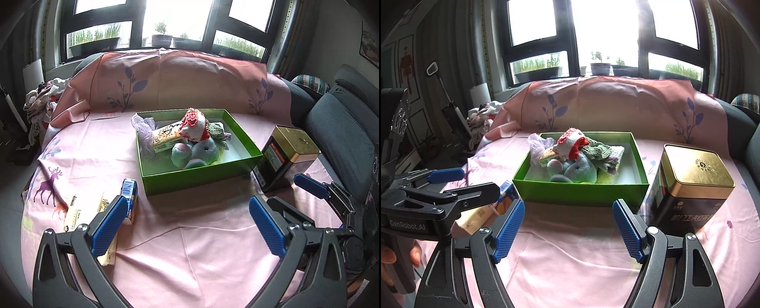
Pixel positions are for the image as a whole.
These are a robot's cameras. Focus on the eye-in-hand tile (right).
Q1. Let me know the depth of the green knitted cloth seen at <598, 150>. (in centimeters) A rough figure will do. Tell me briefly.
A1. 28 cm from the camera.

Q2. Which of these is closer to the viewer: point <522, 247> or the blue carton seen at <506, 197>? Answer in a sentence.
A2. Point <522, 247> is in front.

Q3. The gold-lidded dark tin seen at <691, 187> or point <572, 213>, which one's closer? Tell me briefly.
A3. The gold-lidded dark tin seen at <691, 187>, it seems.

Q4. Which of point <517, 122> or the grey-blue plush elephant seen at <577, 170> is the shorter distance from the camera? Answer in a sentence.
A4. Pretty sure it's the grey-blue plush elephant seen at <577, 170>.

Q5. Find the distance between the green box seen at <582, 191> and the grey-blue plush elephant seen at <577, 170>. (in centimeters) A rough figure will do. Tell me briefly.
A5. approx 4 cm

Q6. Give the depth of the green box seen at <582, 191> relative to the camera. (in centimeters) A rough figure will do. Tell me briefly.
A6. 27 cm from the camera.

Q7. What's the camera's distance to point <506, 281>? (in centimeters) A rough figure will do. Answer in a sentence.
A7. Its depth is about 17 cm.

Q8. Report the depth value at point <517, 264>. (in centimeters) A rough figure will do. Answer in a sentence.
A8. It's about 20 cm away.

